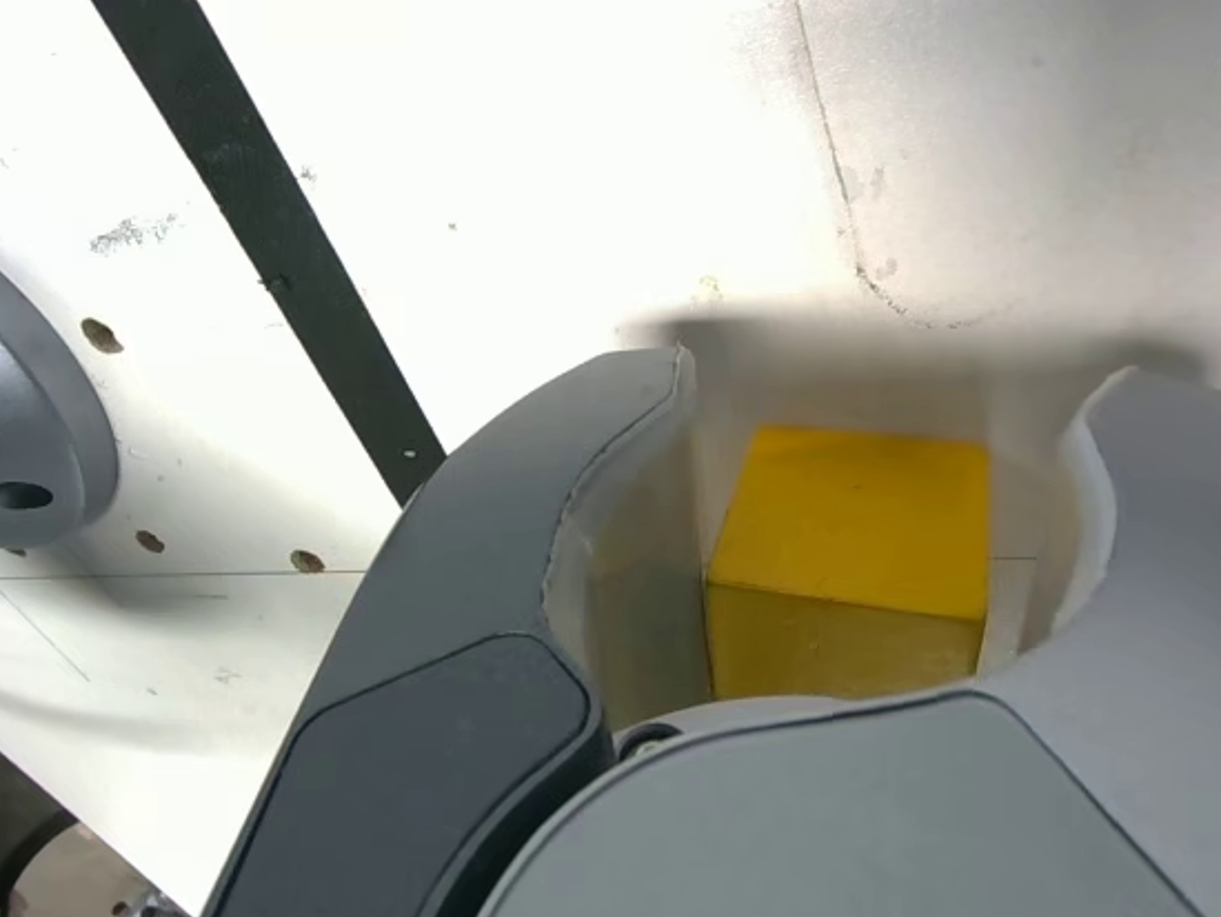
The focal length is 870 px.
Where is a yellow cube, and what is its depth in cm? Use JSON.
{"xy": [846, 591], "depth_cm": 11.9}
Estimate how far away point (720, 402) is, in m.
0.156
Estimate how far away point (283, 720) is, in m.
0.278
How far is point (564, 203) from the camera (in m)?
0.140
